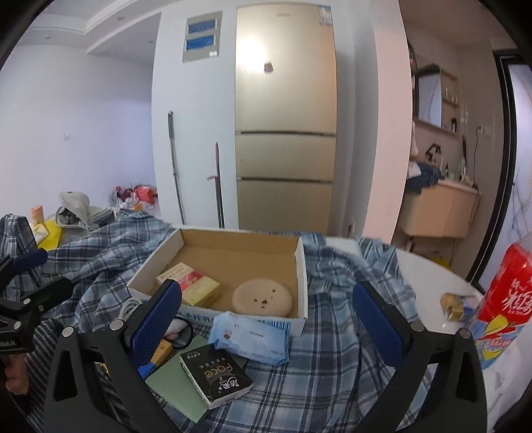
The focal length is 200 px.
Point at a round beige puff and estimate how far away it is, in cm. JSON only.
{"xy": [263, 298], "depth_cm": 26.1}
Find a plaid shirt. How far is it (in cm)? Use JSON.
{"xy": [332, 376], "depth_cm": 16.3}
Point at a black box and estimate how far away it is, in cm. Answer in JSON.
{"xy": [216, 375], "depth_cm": 14.5}
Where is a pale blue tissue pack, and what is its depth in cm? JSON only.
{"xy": [249, 336], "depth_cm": 18.4}
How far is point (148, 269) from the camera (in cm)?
27.9
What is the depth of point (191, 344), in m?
0.197
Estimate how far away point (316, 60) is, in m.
0.763
